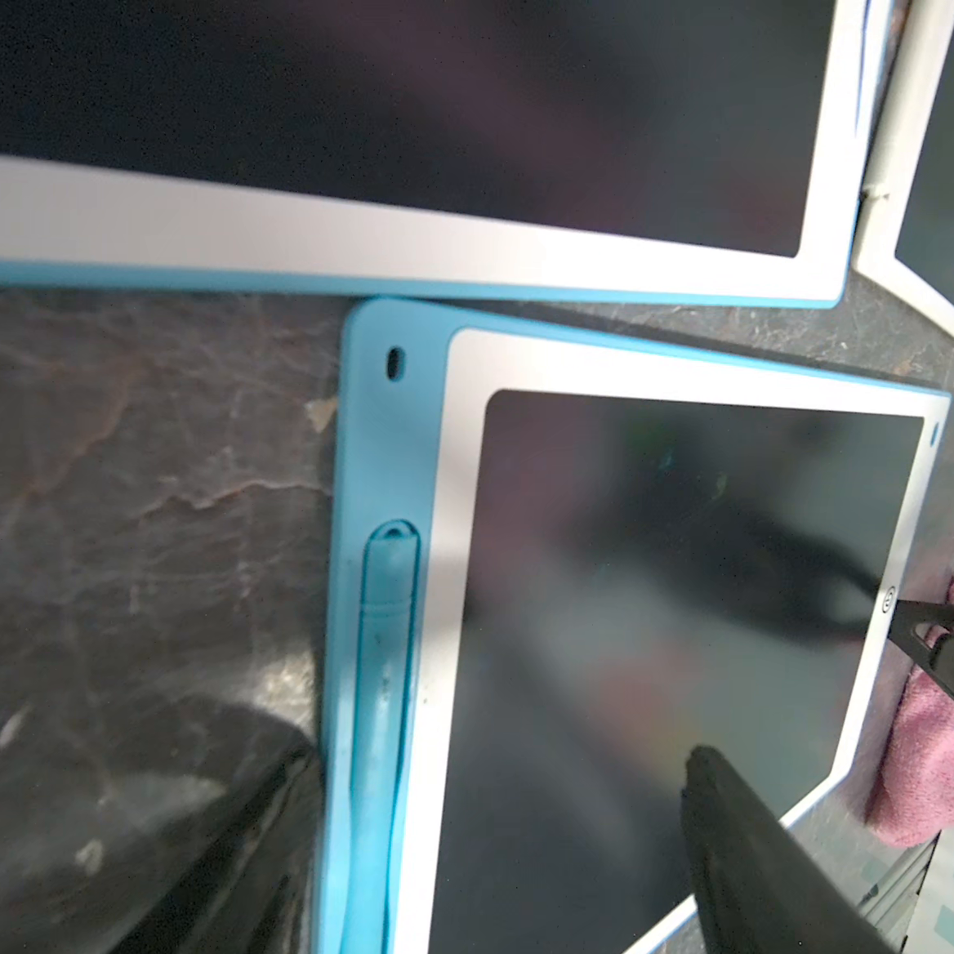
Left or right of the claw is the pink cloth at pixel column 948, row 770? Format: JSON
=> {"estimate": "right"}
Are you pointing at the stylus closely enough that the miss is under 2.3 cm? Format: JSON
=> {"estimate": false}
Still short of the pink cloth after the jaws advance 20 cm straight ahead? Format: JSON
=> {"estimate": false}
